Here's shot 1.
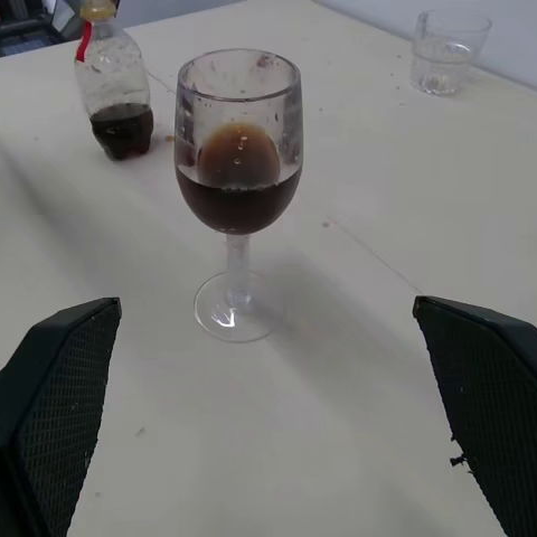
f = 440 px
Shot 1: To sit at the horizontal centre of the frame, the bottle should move right.
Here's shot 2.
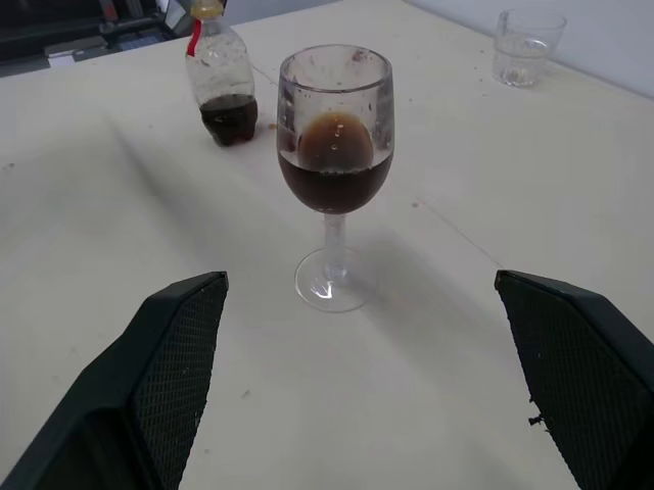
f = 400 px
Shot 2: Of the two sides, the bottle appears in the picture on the left.
